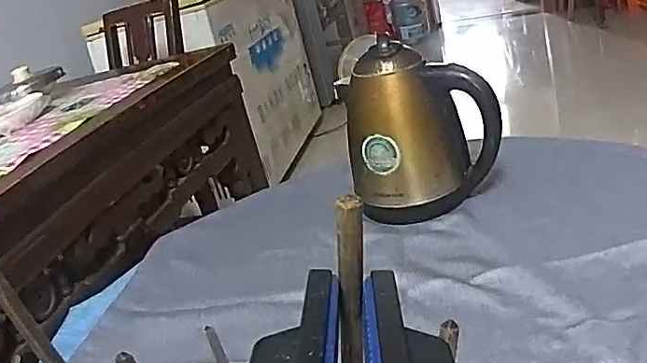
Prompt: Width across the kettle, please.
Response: about 0.195 metres

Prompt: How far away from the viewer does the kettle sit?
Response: about 0.705 metres

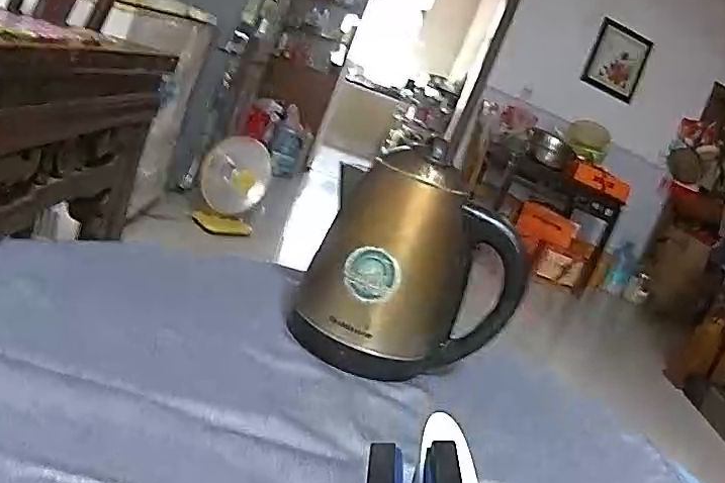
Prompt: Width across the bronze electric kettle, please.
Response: about 0.216 metres

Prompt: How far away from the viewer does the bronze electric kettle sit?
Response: about 0.573 metres

